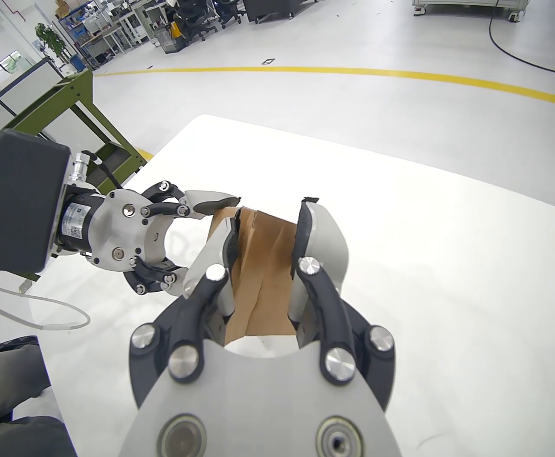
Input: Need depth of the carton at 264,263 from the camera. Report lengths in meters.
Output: Roughly 0.134 m.
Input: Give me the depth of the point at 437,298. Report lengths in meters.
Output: 0.208 m.
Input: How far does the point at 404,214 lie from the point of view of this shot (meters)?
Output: Roughly 0.261 m from the viewpoint.
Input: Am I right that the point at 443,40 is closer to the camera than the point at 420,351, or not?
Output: no
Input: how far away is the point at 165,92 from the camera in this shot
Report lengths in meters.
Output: Somewhere near 2.563 m.
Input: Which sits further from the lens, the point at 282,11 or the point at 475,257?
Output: The farther one is the point at 282,11.
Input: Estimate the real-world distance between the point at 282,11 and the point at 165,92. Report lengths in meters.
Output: Around 2.060 m.
